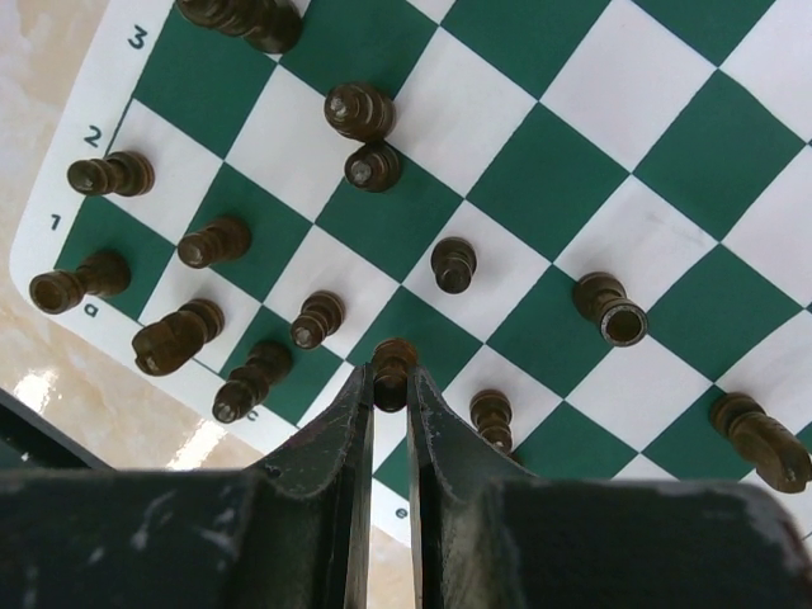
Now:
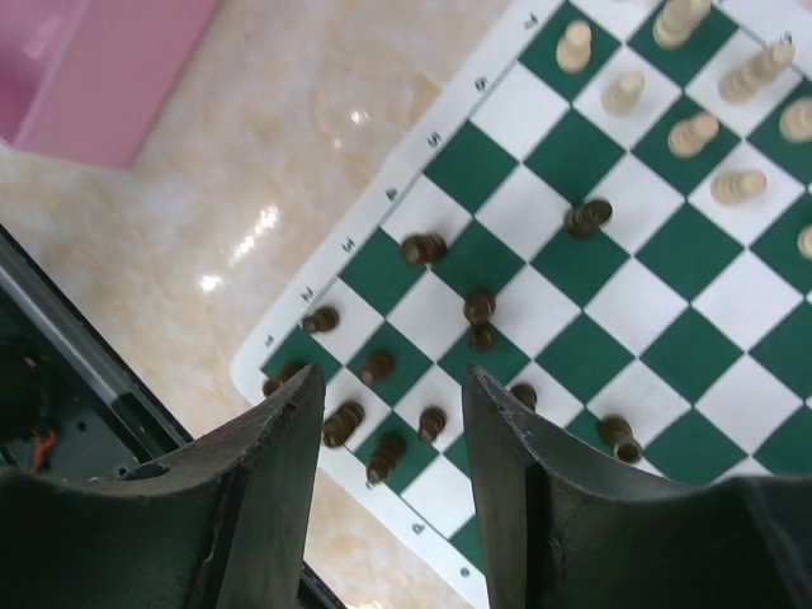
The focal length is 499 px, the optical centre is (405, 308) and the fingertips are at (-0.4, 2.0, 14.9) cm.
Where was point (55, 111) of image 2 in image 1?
out of view
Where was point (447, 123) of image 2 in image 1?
out of view
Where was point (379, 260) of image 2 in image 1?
[194, 58]
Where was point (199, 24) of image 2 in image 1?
out of view
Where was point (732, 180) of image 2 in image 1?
out of view
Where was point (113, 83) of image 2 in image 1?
out of view
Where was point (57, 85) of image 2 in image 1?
out of view
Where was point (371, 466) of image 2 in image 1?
[220, 396]
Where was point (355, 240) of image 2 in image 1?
[148, 26]
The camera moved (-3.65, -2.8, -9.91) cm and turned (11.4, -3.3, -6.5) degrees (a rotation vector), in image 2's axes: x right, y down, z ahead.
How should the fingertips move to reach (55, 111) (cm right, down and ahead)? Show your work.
In image 1: out of view, so can't triangulate
Estimated depth ≈ 23.3 cm
Right of the camera ≈ -16.6 cm
Down from the camera ≈ -9.4 cm
Offset = (right, down, depth) - fingertips = (-16.6, -9.4, 23.3) - (-0.4, 2.0, 14.9) = (-16.2, -11.4, 8.4) cm
Between the fingers? no
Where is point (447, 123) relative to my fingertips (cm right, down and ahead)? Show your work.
In image 1: out of view, so can't triangulate
Estimated depth ≈ 26.2 cm
Right of the camera = (x - centre x) × depth / focal length = (447 - 405) × 26.2 / 499 = 2.2 cm
Down from the camera = (y - centre y) × depth / focal length = (123 - 308) × 26.2 / 499 = -9.7 cm
Offset = (right, down, depth) - fingertips = (2.2, -9.7, 26.2) - (-0.4, 2.0, 14.9) = (2.6, -11.7, 11.3) cm
Between the fingers? no
